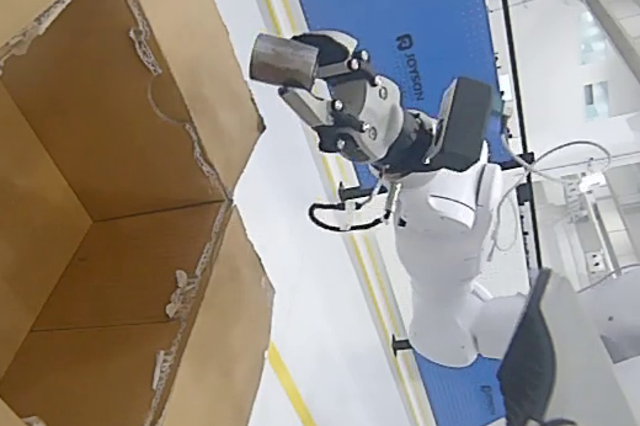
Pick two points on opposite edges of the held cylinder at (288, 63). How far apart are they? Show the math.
Real span ≈ 5.7 cm
Opposite edges: (249, 55), (316, 69)
Apparent span = √((316 - 249)² + (69 - 55)²) = 68 px
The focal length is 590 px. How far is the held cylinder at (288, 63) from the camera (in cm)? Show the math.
Distance from the camera = focal length · real span / apparent span = 590 · 5.7 / 68 = 49.5 cm
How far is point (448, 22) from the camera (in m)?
2.834
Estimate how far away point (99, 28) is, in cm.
45.1
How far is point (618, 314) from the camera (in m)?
0.605
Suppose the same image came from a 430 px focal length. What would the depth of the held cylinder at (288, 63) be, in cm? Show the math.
Distance from the camera = focal length · real span / apparent span = 430 · 5.7 / 68 = 36.0 cm
